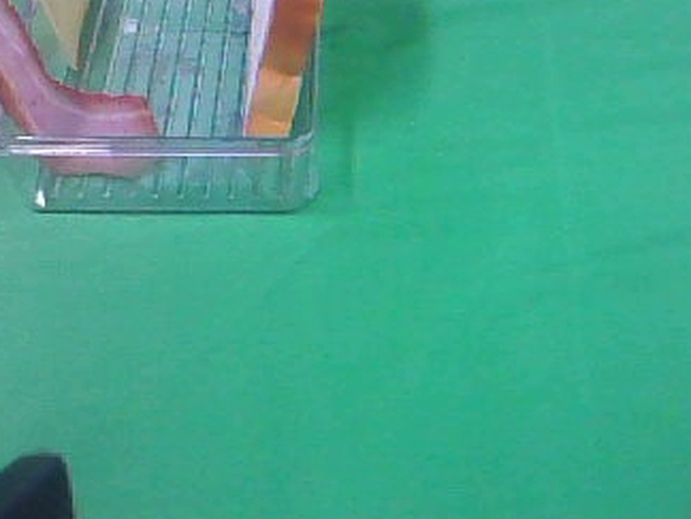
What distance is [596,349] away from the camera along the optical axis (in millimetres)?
416

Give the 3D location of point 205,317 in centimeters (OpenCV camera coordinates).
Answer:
(-5.6, 2.3, 42.9)

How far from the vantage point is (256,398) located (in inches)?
15.95

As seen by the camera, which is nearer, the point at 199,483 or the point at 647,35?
the point at 199,483

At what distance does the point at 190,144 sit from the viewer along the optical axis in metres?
0.445

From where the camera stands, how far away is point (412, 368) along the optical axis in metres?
0.412

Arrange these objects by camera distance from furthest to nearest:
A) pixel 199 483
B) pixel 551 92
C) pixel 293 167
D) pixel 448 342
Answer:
pixel 551 92
pixel 293 167
pixel 448 342
pixel 199 483

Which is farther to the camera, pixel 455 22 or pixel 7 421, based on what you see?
pixel 455 22

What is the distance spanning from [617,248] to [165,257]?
190 millimetres

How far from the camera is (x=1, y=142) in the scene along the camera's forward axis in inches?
17.22

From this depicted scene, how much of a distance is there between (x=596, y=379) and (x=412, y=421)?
73 millimetres

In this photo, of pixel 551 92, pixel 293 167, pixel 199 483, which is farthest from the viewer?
pixel 551 92

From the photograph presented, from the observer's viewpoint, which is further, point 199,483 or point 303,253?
point 303,253

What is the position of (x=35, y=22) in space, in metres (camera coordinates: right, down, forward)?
(-0.142, -0.109, 0.495)

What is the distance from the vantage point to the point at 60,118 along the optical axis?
0.478 m

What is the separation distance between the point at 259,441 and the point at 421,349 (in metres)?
0.073

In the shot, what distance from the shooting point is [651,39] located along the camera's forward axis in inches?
20.89

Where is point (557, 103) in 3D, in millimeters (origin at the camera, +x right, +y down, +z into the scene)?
(101, -74, 502)

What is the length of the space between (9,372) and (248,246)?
10.6cm

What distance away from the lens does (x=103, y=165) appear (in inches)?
18.13

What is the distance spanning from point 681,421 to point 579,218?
0.336ft

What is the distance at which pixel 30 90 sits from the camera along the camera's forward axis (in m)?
0.458

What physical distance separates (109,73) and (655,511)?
1.048 feet
